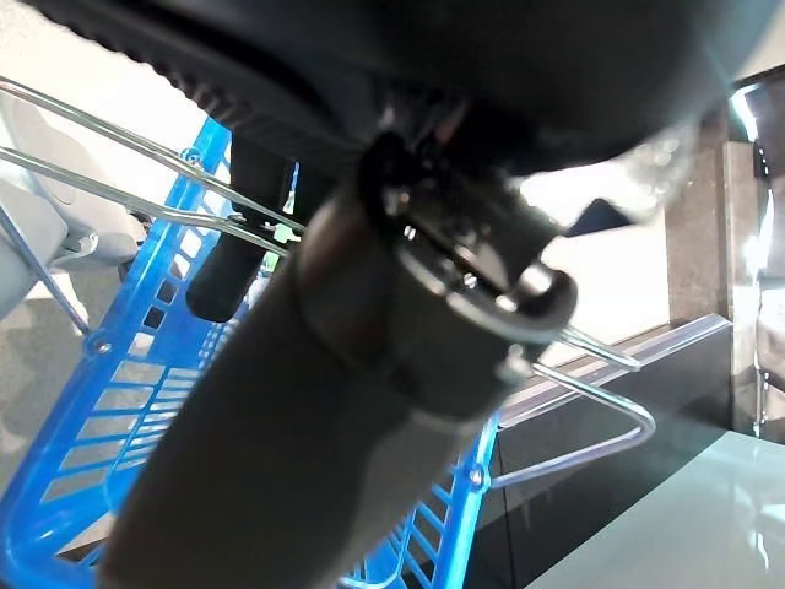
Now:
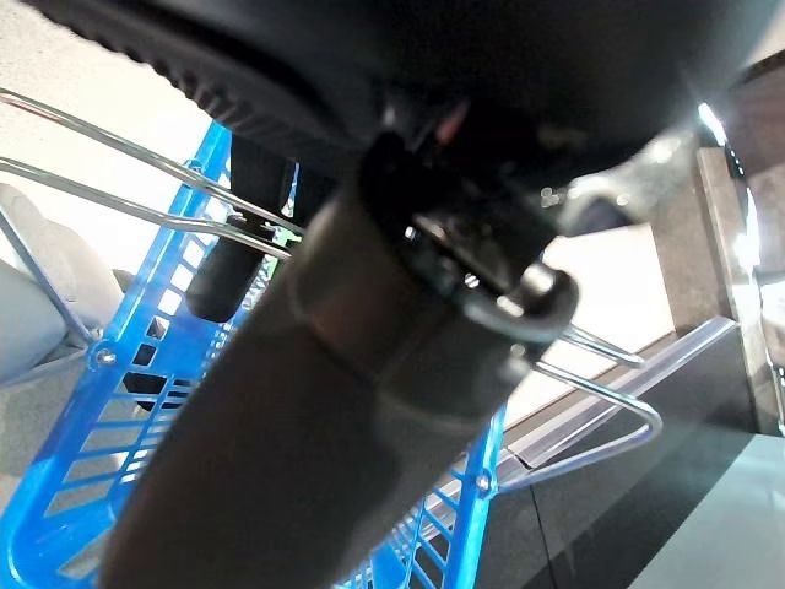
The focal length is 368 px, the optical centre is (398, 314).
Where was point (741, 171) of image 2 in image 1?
[767, 170]
